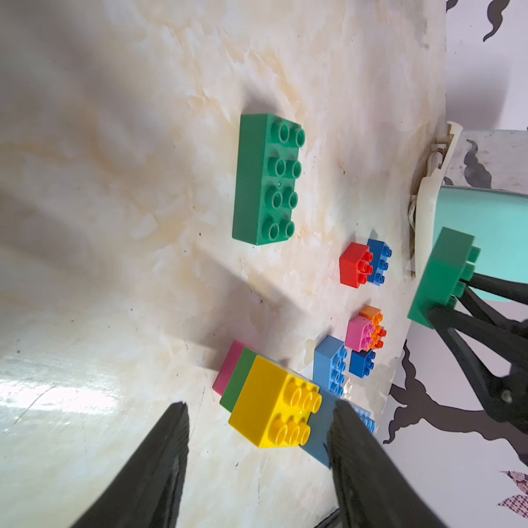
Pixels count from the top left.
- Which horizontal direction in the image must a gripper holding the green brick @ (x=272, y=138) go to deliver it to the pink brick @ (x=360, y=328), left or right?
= right
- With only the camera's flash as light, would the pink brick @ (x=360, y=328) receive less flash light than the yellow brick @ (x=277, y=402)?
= yes
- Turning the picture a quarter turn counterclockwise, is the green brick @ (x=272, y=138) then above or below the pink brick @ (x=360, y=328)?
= below
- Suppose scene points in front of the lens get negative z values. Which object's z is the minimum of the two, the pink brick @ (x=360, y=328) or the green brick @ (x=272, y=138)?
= the pink brick
